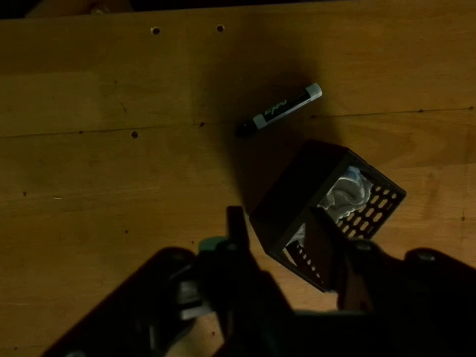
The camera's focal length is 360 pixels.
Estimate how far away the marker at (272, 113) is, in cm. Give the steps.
True size: about 12.1 cm
Edge pixels: (235, 134), (320, 88)
Size in pixels = sqrt((320 - 235)^2 + (134 - 88)^2) = 97 px
Depth = focal length * true size / size in pixels = 360 * 12.1 / 97 = 44.9 cm
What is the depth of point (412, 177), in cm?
50.1
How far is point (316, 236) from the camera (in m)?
0.158
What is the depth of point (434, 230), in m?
0.518
